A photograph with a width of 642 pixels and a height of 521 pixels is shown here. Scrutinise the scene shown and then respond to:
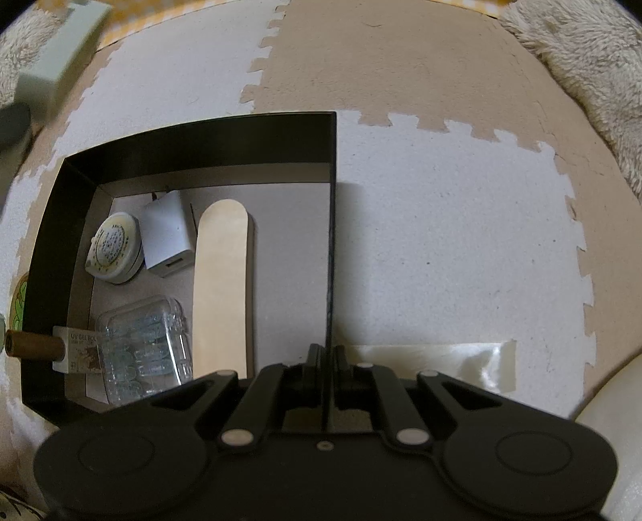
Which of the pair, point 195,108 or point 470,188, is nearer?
point 470,188

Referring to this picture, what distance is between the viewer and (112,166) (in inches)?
6.14

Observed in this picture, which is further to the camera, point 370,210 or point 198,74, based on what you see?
point 198,74

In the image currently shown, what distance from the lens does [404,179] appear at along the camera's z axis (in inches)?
7.64

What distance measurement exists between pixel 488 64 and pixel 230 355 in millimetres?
367

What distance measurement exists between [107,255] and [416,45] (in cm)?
34.3

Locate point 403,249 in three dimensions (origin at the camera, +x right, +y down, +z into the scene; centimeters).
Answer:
(4.7, -1.8, 18.3)

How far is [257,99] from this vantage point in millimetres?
219

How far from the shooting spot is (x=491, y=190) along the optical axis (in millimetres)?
191

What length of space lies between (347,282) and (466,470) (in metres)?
0.142

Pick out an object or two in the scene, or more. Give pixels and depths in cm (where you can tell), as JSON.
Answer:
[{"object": "black box", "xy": [331, 209]}, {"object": "round tin", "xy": [114, 249], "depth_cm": 16.9}, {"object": "clear plastic case", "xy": [145, 345]}, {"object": "flat wooden stick", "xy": [223, 289], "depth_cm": 16.4}, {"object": "small brown-capped bottle", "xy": [44, 347]}, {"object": "white charger", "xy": [167, 239], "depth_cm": 16.4}]

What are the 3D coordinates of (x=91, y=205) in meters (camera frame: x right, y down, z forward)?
(-0.186, -0.057, 0.174)

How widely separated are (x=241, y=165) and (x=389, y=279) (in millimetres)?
117

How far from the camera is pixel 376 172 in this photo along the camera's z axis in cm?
19.6

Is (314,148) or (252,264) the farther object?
(252,264)

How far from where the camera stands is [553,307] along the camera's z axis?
0.170 metres

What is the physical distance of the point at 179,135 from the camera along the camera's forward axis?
136 mm

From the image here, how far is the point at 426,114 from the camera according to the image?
20.8cm
